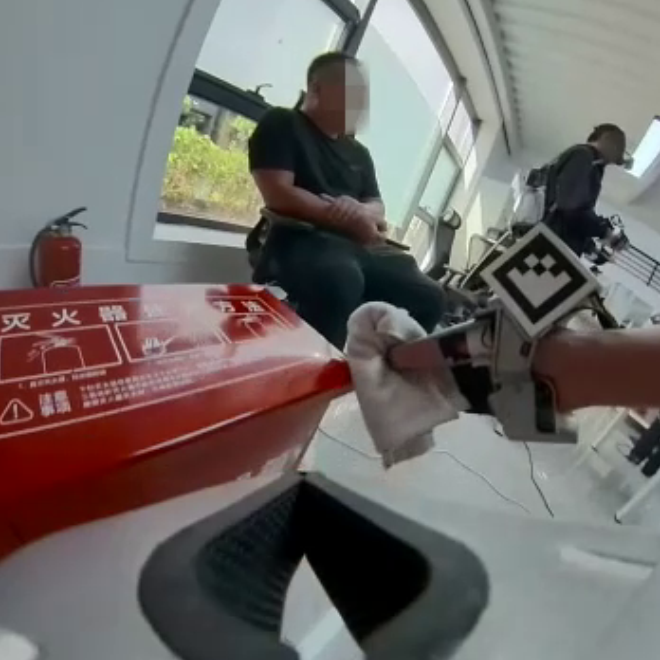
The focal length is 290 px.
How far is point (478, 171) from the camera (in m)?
3.086
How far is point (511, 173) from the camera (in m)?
3.551
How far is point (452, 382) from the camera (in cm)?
25.6
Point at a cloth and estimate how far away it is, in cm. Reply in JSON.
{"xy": [395, 391], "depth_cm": 28.2}
